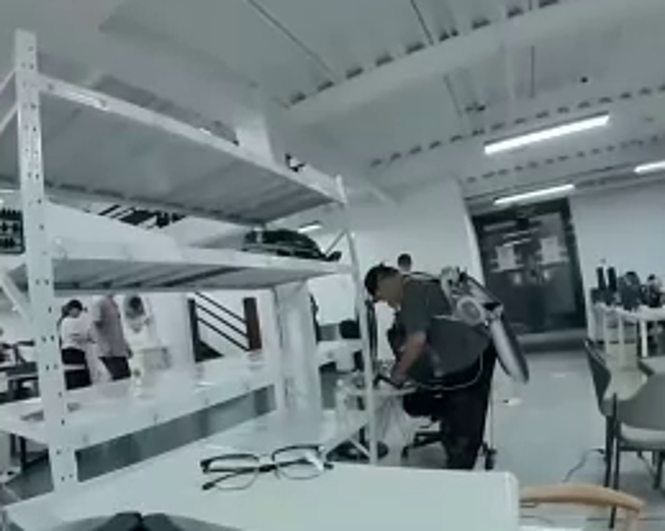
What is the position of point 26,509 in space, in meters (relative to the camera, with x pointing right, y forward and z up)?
(-0.904, 0.808, -0.791)

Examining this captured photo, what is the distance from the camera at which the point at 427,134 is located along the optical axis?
15.086ft

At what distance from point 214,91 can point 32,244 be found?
2.067 m

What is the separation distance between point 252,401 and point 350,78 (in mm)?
4173

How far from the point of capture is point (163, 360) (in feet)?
13.682

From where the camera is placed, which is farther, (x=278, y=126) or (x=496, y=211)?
(x=496, y=211)

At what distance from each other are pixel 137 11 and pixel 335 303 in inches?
188.00

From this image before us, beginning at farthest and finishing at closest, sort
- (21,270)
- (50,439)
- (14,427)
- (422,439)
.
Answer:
(422,439) > (21,270) > (14,427) > (50,439)

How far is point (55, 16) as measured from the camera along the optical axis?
4.425 feet

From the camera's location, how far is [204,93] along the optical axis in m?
2.358

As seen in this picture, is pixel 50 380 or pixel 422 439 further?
pixel 422 439

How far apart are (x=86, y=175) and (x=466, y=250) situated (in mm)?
5270

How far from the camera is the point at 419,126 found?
4334mm

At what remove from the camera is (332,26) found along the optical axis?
2.465 m

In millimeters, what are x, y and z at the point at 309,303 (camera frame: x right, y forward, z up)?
(-151, 2765, -263)

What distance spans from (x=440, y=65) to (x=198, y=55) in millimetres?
1711

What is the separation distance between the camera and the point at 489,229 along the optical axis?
21.136 ft

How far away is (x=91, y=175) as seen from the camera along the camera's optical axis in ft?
4.232

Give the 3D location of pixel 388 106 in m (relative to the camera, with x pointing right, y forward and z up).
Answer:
(0.566, 3.717, 1.427)

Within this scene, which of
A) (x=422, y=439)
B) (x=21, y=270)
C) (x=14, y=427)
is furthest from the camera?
(x=422, y=439)

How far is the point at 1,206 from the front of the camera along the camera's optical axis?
18.672 feet

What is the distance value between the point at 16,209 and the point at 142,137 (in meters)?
7.422

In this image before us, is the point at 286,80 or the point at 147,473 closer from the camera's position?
the point at 147,473
